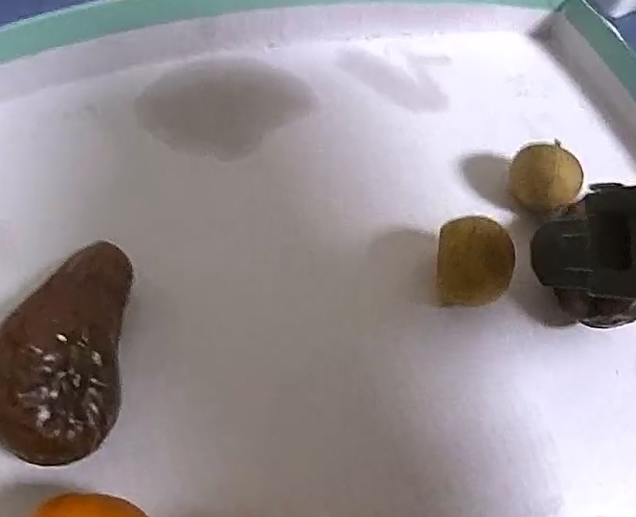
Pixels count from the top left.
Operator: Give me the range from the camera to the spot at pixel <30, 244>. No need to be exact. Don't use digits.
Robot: One hundred fifty-three millimetres
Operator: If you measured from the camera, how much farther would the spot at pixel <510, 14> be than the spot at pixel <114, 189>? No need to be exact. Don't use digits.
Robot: Eighty-one millimetres
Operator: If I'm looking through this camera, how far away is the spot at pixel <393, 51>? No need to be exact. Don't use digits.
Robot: Two hundred twenty-nine millimetres
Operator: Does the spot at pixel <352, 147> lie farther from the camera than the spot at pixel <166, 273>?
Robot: Yes
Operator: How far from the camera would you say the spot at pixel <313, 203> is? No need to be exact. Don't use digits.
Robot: One hundred seventy-eight millimetres
